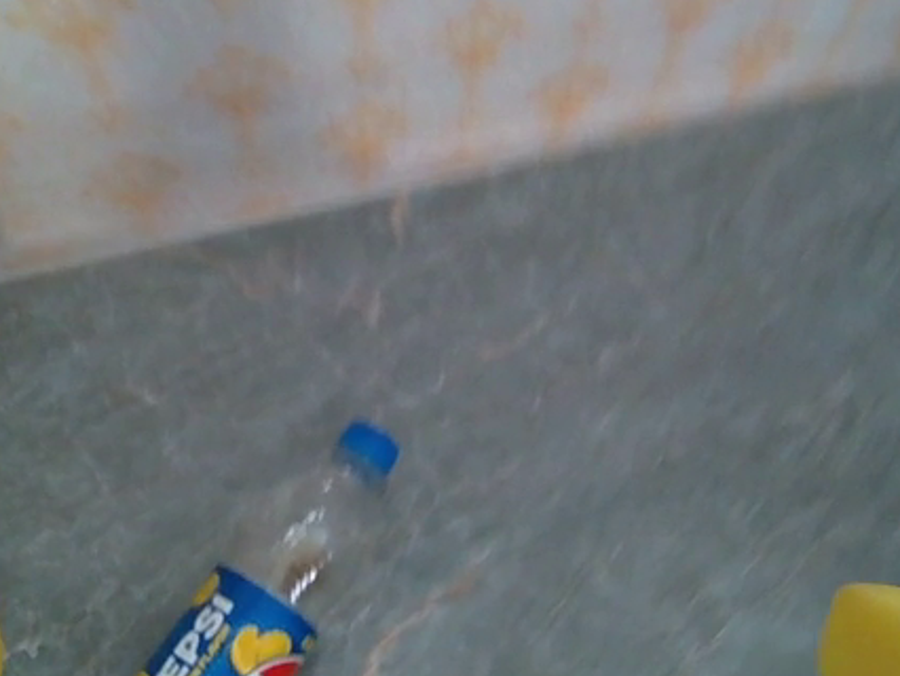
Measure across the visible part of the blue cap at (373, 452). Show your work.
True size ≈ 2.9 cm
Edge pixels: (347, 428), (391, 468)
Size in the image = √((391 − 347)² + (468 − 428)²) = 59 px
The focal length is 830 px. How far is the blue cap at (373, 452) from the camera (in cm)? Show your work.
Distance = focal length × true size / size in the image = 830 × 2.9 / 59 = 40.8 cm
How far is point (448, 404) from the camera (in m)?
0.468
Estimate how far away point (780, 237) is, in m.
0.539
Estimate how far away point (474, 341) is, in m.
0.490
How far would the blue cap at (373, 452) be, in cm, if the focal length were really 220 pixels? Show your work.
Distance = focal length × true size / size in the image = 220 × 2.9 / 59 = 10.8 cm
